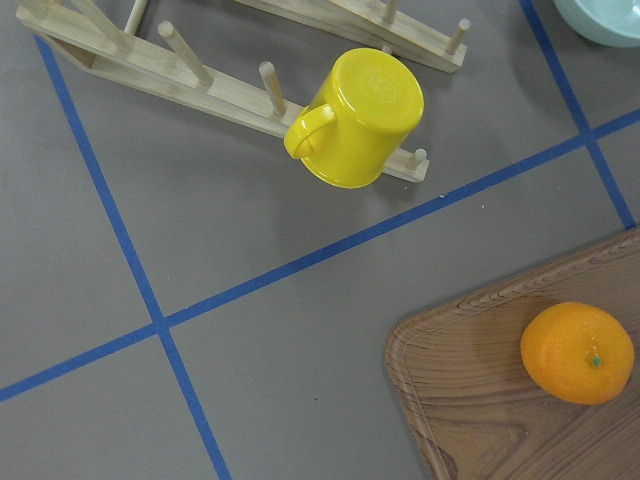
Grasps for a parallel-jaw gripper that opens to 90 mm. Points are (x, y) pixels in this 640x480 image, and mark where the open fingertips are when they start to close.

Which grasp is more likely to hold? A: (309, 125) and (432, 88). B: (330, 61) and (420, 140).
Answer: B

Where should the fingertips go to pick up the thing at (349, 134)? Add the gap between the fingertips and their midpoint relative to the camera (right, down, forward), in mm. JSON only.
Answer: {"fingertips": [[317, 76], [407, 154]], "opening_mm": 80, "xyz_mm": [29, -85, 312]}

